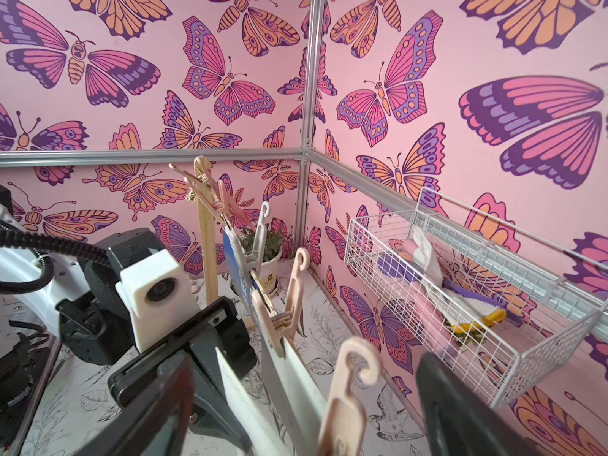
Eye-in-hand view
Q: Work out how far the spot at (x=457, y=24) is from the camera's viewpoint. In centimeters, please. Round it.
A: Approximately 42 cm.
Q: Work out how far the spot at (x=240, y=43) is from the camera's viewpoint. In centimeters, please. Round it.
A: Approximately 71 cm.
Q: Work out how far the spot at (x=30, y=116) is from the camera's viewpoint. In centimeters, please. Round it.
A: Approximately 60 cm.
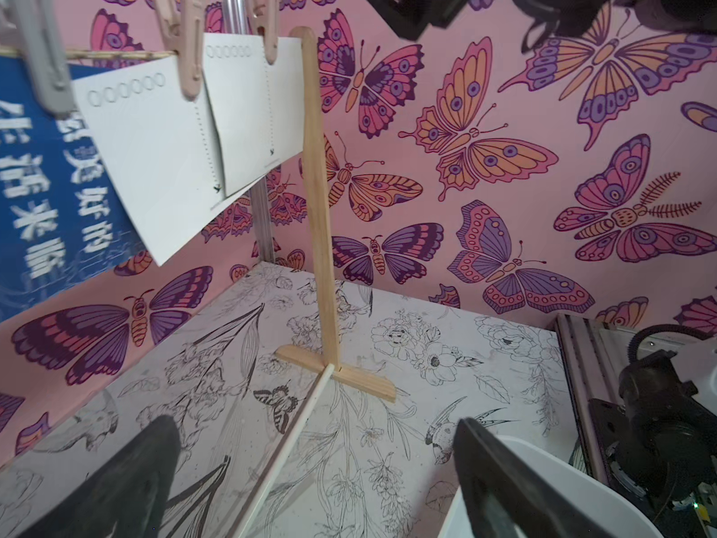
Q: Work out how far the wooden post @ (x=318, y=187) is from the camera's viewpoint. In centimeters, please. Round it.
A: Approximately 36 cm.
Q: Work out how far the spot at (x=260, y=383) is from the camera's viewpoint. In centimeters, please. Round it.
A: Approximately 51 cm.
Q: Work out how far the spot at (x=30, y=304) is from the camera's viewpoint. In centimeters, please. Round it.
A: Approximately 12 cm.
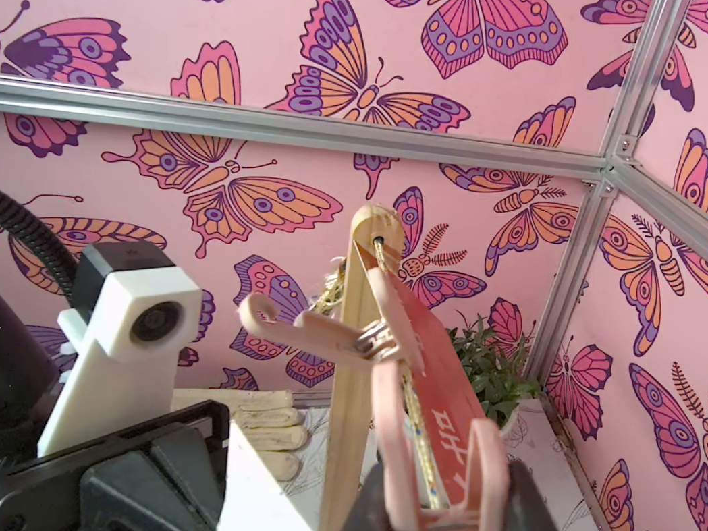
Q: Work out how far the spot at (x=351, y=185) is from the camera's viewpoint. In centimeters, please. Round it.
A: Approximately 62 cm.
Q: Work out how far the spot at (x=329, y=492) is from the camera's viewpoint. In centimeters, please. Round it.
A: Approximately 38 cm.
Q: Work out how far the spot at (x=243, y=256) is from the camera's viewpoint. In centimeters, please. Round it.
A: Approximately 67 cm.
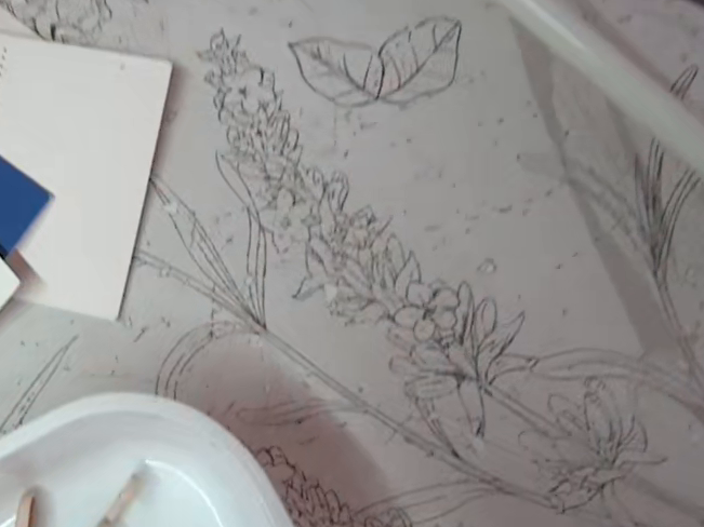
Q: Work out how far the spot at (x=225, y=320) is from the camera's viewpoint. In centimeters, please. Round it.
A: Approximately 29 cm.
Q: Work out how far the spot at (x=574, y=92) is from the camera's viewpoint. In centimeters, please. Round it.
A: Approximately 33 cm.
Q: Work out how far the spot at (x=651, y=515) is from the camera's viewpoint. In centimeters, please. Round it.
A: Approximately 30 cm.
